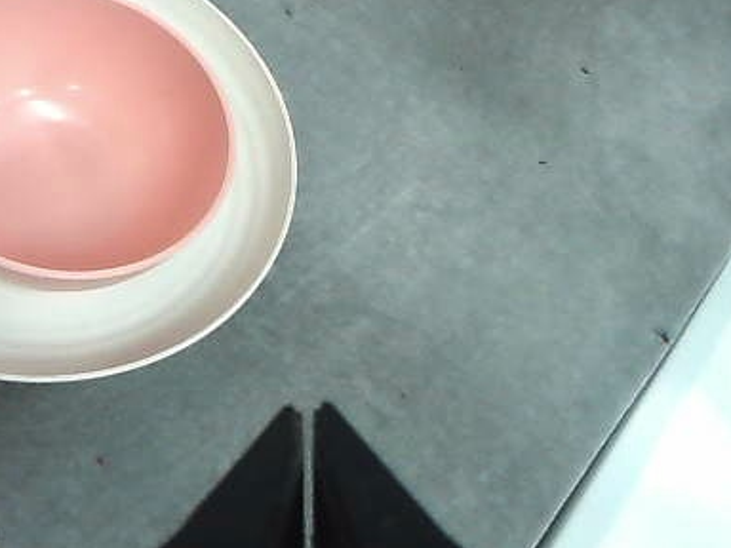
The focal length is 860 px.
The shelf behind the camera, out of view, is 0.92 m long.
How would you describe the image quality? Slightly soft, with overexposed bright spots
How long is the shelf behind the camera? The shelf is 0.92 m long.
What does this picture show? A pink bowl sits inside a larger white dish on a grey surface, with dark gripper fingers at the bottom edge and a bright white area at the lower right.
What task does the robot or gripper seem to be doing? It may be stacking or unstacking dishes, though the photo alone doesn't make the task certain.
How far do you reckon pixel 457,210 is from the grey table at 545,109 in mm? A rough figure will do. approximately 97 mm
